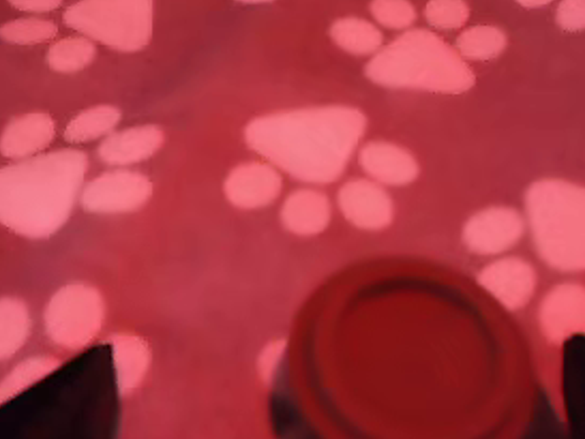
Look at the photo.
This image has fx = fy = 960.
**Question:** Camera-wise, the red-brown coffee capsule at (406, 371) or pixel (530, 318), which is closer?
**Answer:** The red-brown coffee capsule at (406, 371).

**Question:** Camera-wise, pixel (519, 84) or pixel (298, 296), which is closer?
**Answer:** Pixel (298, 296).

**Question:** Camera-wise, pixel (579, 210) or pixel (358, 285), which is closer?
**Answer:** Pixel (358, 285).

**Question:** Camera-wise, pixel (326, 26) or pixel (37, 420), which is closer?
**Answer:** Pixel (37, 420).

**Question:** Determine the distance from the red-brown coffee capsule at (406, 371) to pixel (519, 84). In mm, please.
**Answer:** Around 86 mm.

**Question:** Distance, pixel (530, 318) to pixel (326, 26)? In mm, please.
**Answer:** Around 74 mm.

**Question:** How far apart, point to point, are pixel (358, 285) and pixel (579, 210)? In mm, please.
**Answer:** Around 60 mm.

